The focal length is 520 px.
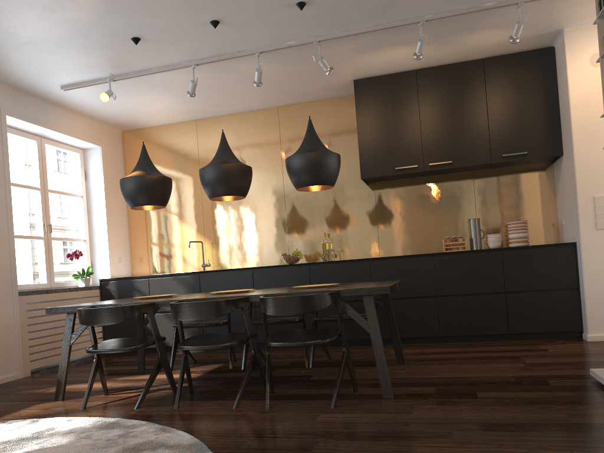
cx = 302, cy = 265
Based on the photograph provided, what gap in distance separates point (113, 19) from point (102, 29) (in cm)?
19

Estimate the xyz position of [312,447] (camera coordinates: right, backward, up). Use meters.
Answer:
(0.05, -2.39, -0.83)

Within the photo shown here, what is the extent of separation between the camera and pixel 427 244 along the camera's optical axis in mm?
5790

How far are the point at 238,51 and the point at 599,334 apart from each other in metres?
4.05

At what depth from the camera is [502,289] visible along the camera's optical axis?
16.2 feet

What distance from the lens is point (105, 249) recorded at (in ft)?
20.7

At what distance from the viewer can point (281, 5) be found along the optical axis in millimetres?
3878

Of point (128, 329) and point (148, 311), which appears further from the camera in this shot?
point (128, 329)

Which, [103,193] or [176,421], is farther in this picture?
[103,193]

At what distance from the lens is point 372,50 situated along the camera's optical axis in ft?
15.8

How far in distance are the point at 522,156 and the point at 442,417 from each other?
132 inches

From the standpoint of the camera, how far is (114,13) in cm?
381

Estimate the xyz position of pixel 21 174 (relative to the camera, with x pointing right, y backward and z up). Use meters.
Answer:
(-11.13, -20.69, 3.60)

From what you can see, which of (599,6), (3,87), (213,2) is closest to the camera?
(599,6)

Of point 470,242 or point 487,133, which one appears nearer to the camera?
point 487,133

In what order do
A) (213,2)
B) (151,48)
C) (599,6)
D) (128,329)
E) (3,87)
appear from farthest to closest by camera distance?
(128,329)
(3,87)
(151,48)
(213,2)
(599,6)

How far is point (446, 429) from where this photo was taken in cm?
250

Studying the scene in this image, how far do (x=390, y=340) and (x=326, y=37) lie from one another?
9.49 ft

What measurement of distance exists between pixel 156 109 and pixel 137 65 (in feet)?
4.17

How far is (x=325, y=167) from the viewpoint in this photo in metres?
3.69

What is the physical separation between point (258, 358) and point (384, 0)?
110 inches

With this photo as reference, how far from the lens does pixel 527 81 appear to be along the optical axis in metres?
5.07

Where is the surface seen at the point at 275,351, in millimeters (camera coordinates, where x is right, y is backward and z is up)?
(-272, -5401, -886)
